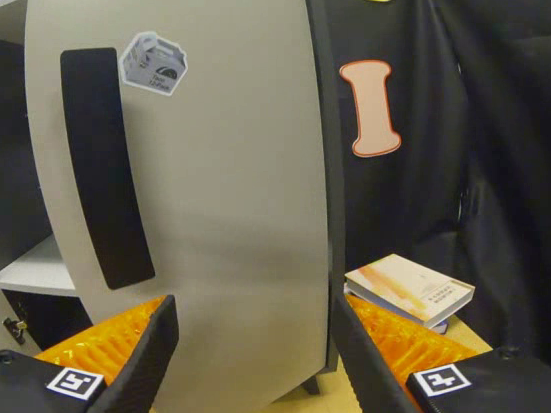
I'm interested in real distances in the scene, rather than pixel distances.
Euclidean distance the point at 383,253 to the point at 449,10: 915 mm.
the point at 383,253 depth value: 969 mm.
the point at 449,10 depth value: 721 mm.
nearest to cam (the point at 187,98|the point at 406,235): The point at 187,98.
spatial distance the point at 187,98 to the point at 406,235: 916 mm.
